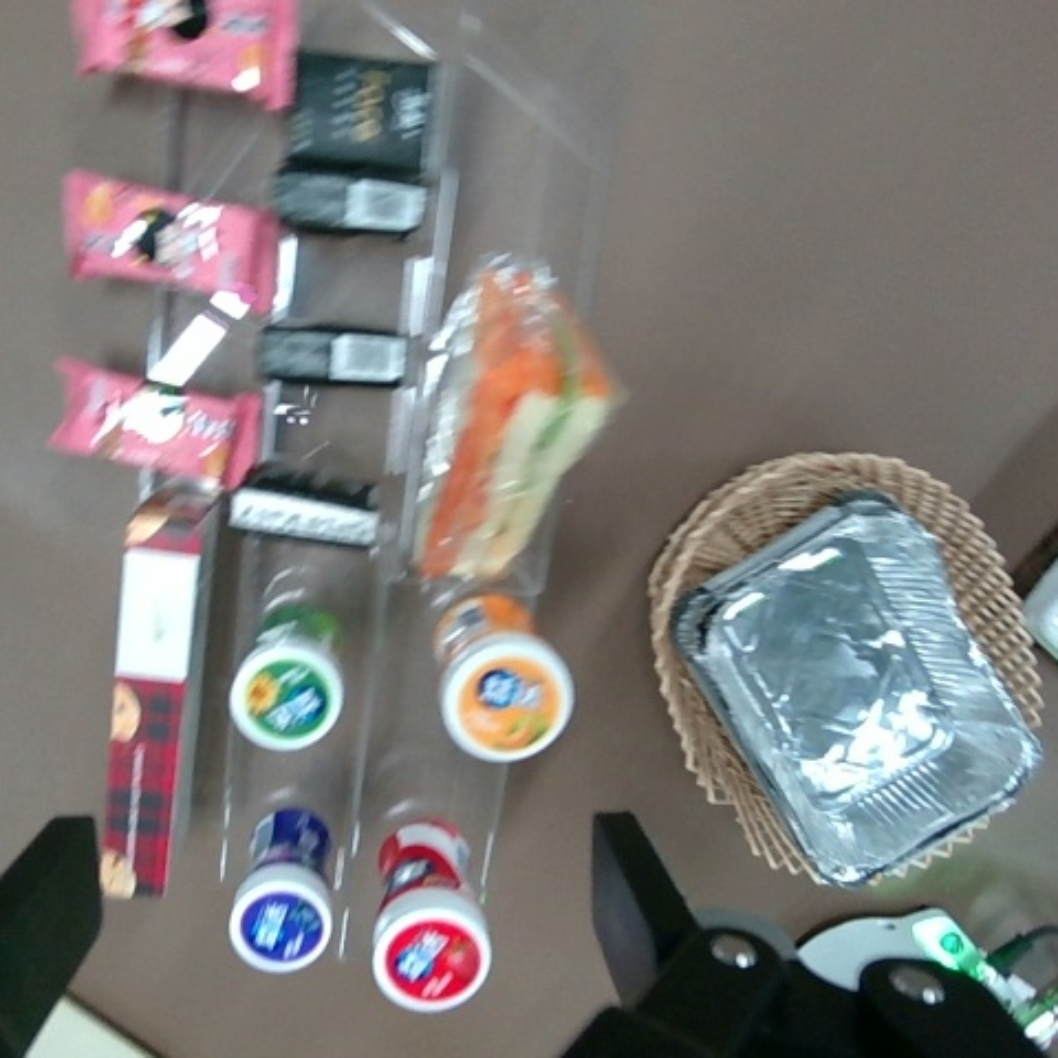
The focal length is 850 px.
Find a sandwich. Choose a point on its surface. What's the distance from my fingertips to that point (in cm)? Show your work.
Where the fingertips would meet: pixel (353, 822), depth ≈ 15.5 cm
Sandwich: pixel (508, 433), depth ≈ 33.4 cm
Ahead = object depth - fingertip depth = 33.4 - 15.5 = 17.9 cm
Right of the fingertips ≈ 5.0 cm
Down from the fingertips ≈ -9.2 cm
Distance = √(ahead² + right² + down²) = √(17.9² + 5.0² + (-9.2)²) = 20.7 cm
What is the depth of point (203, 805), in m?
0.619
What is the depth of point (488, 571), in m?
0.419
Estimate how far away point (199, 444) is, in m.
0.502
